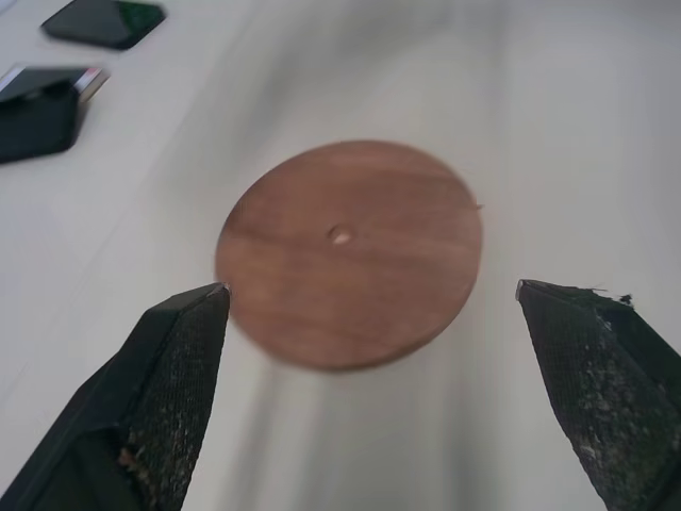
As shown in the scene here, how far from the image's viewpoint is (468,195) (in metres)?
0.220

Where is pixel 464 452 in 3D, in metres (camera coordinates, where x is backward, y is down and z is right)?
(-0.161, 0.076, 0.048)

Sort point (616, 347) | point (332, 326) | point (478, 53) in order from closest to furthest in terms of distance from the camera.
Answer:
1. point (616, 347)
2. point (332, 326)
3. point (478, 53)

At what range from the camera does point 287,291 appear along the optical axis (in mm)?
210

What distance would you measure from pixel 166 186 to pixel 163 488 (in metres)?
0.256

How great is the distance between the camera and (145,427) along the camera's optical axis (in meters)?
0.061

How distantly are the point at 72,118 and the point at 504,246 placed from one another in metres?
0.360

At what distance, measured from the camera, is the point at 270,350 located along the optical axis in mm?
197

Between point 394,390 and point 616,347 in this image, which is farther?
point 394,390

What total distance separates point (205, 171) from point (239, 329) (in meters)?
0.130

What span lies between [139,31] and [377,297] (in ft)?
1.325

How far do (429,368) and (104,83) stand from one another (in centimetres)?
39.4

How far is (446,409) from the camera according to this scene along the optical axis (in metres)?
0.172

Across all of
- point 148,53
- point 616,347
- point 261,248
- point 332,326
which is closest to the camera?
point 616,347

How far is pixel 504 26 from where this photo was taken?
1.036 ft

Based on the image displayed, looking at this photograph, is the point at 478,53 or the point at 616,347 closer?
the point at 616,347

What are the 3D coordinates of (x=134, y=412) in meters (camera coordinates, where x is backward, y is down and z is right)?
(-0.059, 0.022, -0.029)

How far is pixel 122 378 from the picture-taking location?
0.063m

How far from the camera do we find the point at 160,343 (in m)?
0.069

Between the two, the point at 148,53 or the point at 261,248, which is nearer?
the point at 261,248

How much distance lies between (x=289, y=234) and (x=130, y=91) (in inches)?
10.06

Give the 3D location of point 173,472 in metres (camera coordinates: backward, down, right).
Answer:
(-0.069, 0.036, -0.028)

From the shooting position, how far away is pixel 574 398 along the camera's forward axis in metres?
0.080
